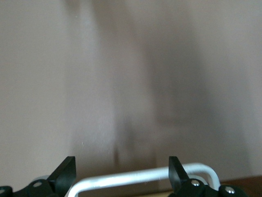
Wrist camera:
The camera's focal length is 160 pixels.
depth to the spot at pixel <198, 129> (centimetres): 33
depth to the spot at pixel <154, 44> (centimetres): 35
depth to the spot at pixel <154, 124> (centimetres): 33
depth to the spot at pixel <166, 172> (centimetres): 30
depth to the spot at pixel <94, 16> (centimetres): 36
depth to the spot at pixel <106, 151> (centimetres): 32
